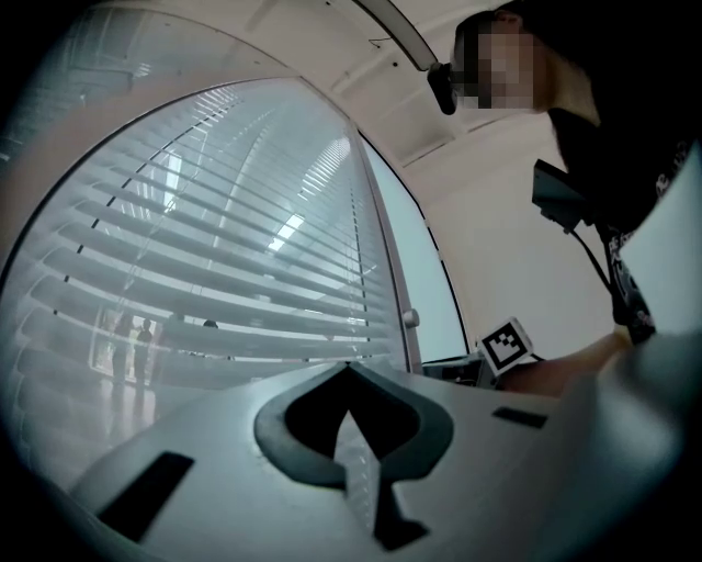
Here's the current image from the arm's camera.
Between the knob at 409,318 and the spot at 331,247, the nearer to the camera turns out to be the spot at 331,247.
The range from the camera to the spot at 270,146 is 196 millimetres.
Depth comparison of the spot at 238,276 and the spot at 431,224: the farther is the spot at 431,224.
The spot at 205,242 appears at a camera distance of 103 millimetres.
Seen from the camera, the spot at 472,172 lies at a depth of 1414 millimetres.
